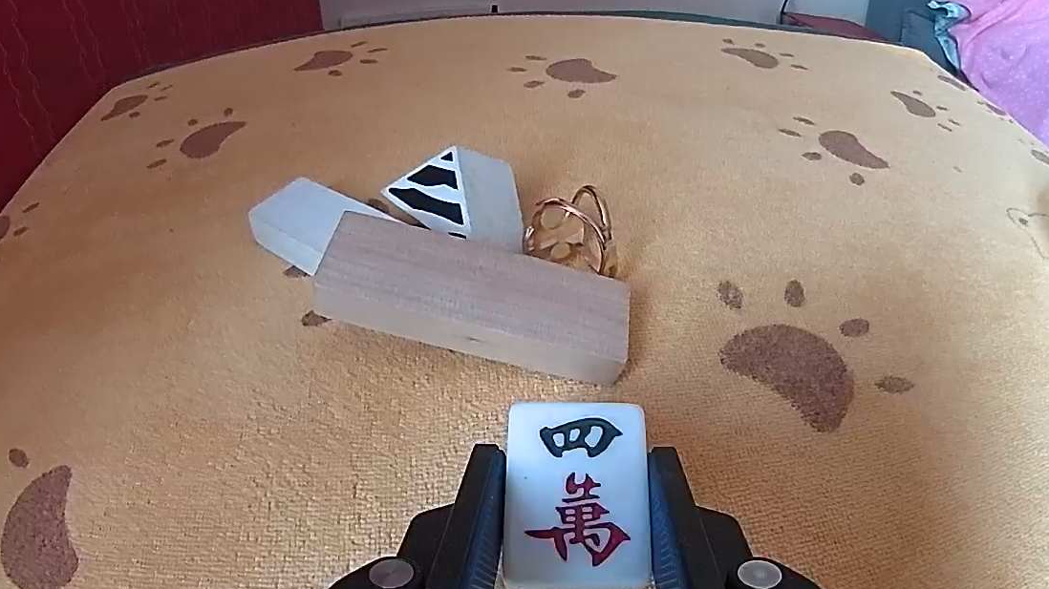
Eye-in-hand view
* **object width the long wooden block located at (386, 276):** 31 mm
* **object length the long wooden block located at (386, 276):** 89 mm
* **the white block located at (577, 461) range from camera:** 115 mm
* **lens-to-long wooden block located at (386, 276) distance:** 156 mm
